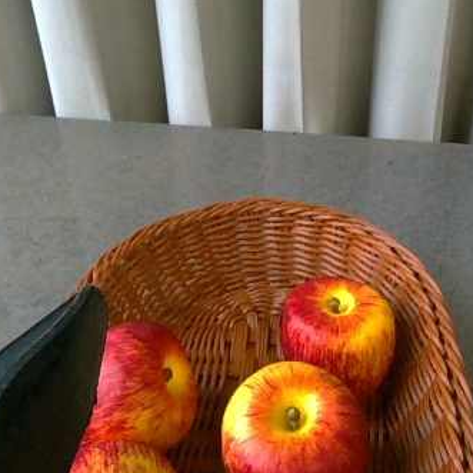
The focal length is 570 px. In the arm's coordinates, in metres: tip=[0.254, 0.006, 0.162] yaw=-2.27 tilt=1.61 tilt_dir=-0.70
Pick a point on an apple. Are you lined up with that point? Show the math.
Apple: at (296, 449)
Spot straight below the gripper: below the picture
Error right in the picture: about 0.003 m
Error up in the picture: about 0.093 m
Picture right, in the arm's axes = (cos(yaw), sin(yaw)) = (cos(-2.27), sin(-2.27)) = (-0.644, -0.765)
Picture up, in the arm's axes = (-sin(yaw), cos(yaw)) = (0.765, -0.644)
Move = error right * picture right + error up * picture up = 0.003 * (-0.644, -0.765) + 0.093 * (0.765, -0.644) = (0.069, -0.062) m
Target = tip + move = (0.254, 0.006) + (0.069, -0.062) = (0.323, -0.056) m
Distance to move = sqrt(0.069^2 + (-0.062)^2) = 0.093 m
Lined up (within 0.02 m)? 0.093 >= 0.02, so no
